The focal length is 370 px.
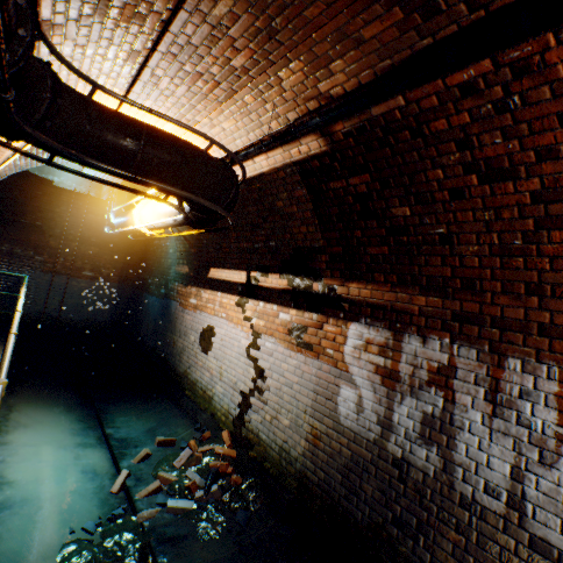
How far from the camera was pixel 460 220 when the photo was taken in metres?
3.08

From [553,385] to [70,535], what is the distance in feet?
15.5

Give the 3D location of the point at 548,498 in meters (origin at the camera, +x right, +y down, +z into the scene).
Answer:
(1.72, 1.40, 2.67)

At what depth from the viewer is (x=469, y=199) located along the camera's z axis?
2.96 meters

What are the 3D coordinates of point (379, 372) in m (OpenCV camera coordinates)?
(0.96, 0.89, 3.86)

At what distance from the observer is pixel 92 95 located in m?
2.35

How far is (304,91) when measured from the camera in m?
3.22

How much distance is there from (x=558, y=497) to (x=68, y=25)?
4.76 m

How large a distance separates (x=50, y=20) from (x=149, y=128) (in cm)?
106

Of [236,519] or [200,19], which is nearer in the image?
[200,19]

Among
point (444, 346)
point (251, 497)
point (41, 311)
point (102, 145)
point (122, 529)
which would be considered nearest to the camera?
point (102, 145)

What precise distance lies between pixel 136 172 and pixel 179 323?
20.3 ft

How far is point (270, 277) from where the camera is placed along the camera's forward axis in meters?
5.55

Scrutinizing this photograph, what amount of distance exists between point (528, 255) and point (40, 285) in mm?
12329

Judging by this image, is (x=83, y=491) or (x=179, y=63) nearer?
(x=179, y=63)

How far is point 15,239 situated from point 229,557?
1068 centimetres

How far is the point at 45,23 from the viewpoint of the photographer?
8.24 feet

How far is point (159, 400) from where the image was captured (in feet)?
25.0

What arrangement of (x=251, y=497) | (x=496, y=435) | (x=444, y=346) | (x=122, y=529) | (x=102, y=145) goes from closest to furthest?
(x=102, y=145)
(x=496, y=435)
(x=444, y=346)
(x=122, y=529)
(x=251, y=497)

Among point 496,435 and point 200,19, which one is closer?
point 200,19

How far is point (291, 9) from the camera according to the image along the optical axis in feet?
7.56

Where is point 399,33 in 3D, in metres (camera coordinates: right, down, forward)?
(0.76, -1.62, 2.40)

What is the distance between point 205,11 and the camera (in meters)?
2.42
